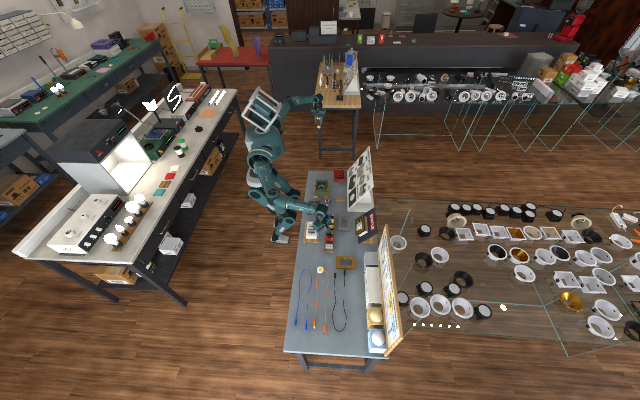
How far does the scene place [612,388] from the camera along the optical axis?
1721 millimetres

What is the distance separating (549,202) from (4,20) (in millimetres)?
6365

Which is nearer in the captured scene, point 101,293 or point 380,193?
point 101,293

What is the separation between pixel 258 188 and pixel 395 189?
5.771 feet

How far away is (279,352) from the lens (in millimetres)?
1918

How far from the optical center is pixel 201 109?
2715 mm

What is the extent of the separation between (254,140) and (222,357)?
1.651 meters

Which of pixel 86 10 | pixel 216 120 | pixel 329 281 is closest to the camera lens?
pixel 329 281

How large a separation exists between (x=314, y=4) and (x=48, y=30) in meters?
3.879

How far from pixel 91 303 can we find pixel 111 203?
1.180 metres

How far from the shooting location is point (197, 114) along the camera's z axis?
2.647 metres

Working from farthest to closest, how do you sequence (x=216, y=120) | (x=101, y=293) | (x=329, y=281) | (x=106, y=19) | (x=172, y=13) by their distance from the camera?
1. (x=172, y=13)
2. (x=106, y=19)
3. (x=216, y=120)
4. (x=101, y=293)
5. (x=329, y=281)

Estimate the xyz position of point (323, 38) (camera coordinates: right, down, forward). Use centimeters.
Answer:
(4.9, -226.4, 348.9)

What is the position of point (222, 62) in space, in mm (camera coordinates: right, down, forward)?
(-1458, -2056, 3721)

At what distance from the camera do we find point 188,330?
2039mm

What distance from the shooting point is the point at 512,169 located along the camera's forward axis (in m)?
3.185

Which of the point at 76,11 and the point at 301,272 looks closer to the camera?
the point at 301,272

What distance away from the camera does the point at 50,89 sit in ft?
10.343

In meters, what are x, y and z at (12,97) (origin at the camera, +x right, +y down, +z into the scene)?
(-3.625, -1.208, 2.934)

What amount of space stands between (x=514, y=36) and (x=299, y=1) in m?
3.478

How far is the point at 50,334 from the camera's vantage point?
2048 mm

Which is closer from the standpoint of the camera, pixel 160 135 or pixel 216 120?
pixel 160 135

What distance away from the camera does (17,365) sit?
1909mm
